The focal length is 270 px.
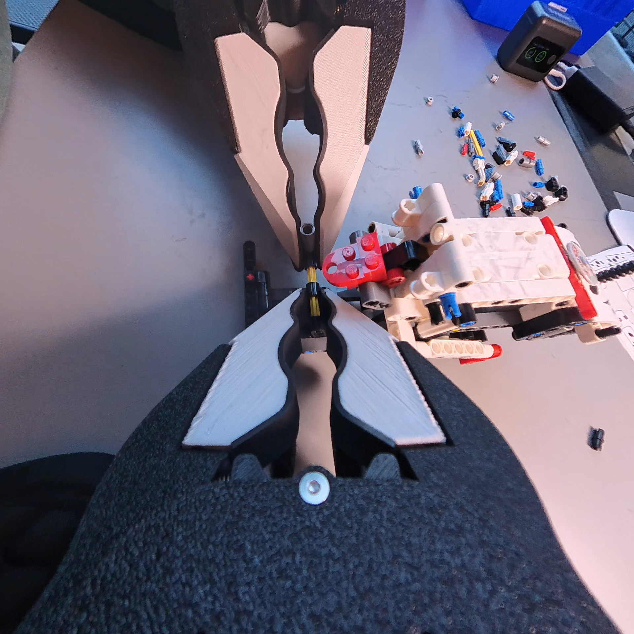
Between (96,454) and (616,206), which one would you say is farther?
(616,206)

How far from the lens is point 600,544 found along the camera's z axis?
0.166 meters

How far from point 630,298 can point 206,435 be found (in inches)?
15.39

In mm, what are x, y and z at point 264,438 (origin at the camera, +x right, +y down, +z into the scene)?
(-13, 30, 67)

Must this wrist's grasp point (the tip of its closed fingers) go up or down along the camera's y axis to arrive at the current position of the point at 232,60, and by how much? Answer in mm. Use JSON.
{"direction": "up", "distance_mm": 92}

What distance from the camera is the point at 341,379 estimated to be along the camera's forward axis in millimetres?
81

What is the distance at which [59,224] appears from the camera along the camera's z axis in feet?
0.500

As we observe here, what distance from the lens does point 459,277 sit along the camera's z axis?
8.8cm

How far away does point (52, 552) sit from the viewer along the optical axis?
0.093m

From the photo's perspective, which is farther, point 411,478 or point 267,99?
point 267,99

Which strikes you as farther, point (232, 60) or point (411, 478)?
point (232, 60)

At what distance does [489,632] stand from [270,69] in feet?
0.566

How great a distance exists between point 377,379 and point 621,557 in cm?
23.4

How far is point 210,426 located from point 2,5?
1.035ft

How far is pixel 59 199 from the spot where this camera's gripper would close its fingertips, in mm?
162

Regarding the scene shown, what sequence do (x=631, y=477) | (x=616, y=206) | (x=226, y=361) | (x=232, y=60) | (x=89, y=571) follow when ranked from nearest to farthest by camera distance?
1. (x=89, y=571)
2. (x=226, y=361)
3. (x=232, y=60)
4. (x=631, y=477)
5. (x=616, y=206)

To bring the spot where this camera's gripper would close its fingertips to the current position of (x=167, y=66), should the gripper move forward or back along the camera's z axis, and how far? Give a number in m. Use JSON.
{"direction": "forward", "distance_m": 0.066}

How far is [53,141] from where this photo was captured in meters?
0.170

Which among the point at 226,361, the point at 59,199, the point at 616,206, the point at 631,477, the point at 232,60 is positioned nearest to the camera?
the point at 226,361

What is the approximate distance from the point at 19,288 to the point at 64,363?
0.155 feet

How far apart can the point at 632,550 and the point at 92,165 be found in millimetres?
425

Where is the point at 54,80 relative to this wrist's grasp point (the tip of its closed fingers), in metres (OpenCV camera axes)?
(-0.184, -0.151, 0.033)

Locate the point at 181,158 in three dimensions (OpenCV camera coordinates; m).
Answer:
(-0.097, -0.114, 0.191)

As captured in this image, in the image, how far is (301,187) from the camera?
21.0 centimetres

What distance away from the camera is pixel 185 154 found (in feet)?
0.632

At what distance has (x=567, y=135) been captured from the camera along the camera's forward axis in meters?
0.366

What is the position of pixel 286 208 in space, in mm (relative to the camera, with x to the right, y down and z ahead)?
(-15, -55, 135)
